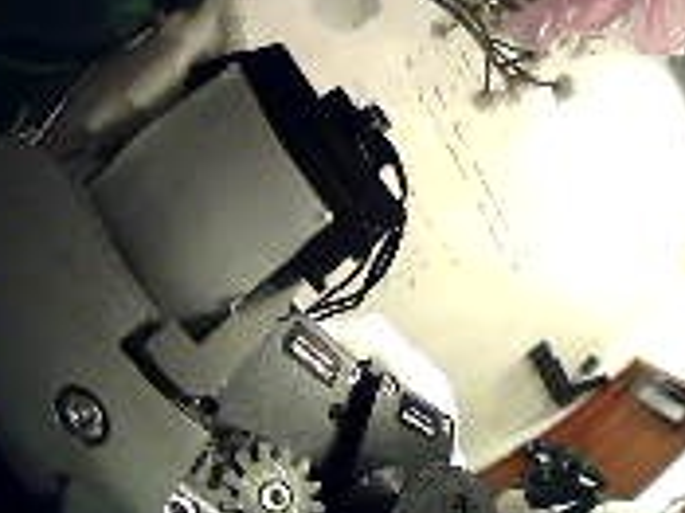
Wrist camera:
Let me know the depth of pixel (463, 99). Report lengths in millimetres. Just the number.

987

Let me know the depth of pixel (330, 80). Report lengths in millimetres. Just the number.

1032

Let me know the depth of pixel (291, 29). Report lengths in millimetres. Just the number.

1003

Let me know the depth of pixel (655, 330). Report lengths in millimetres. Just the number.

1051

